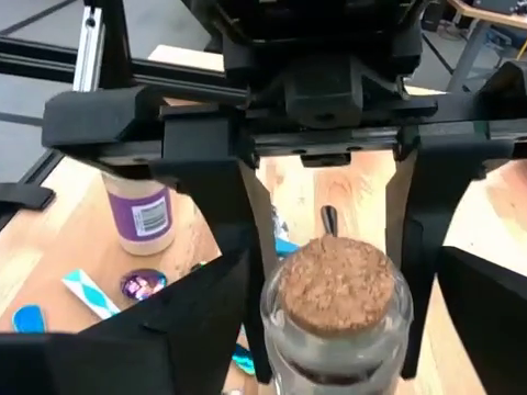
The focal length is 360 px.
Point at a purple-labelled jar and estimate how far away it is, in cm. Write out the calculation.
Pixel: (138, 198)
Endpoints: (113, 217), (170, 202)
Size in the image = sqrt((170 - 113)^2 + (217 - 202)^2) = 59 px
True size ≈ 4.5 cm
Depth = focal length * true size / size in the image = 360 * 4.5 / 59 = 27.5 cm
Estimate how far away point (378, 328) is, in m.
0.081
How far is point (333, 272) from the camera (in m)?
0.090
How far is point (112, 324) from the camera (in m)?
0.061
